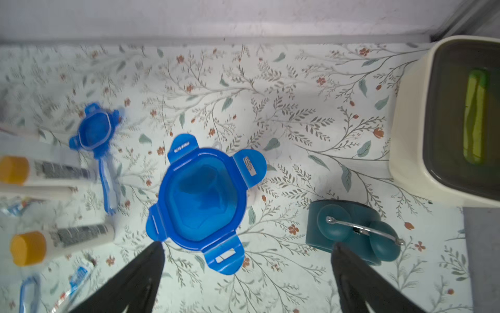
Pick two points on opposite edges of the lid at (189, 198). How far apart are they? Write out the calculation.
Actual size ≈ 8.4 cm
Opposite edges: (159, 191), (244, 213)
Size in the image = √((244 − 159)² + (213 − 191)²) = 88 px
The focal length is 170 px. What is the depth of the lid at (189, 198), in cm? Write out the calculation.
Distance = focal length × actual size ÷ size in the image = 170 × 8.4 ÷ 88 = 16.2 cm
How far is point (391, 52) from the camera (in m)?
0.314
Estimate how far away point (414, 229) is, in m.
0.251
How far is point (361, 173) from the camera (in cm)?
27.9
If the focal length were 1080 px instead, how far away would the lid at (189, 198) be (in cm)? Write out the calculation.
Distance = focal length × actual size ÷ size in the image = 1080 × 8.4 ÷ 88 = 103.1 cm
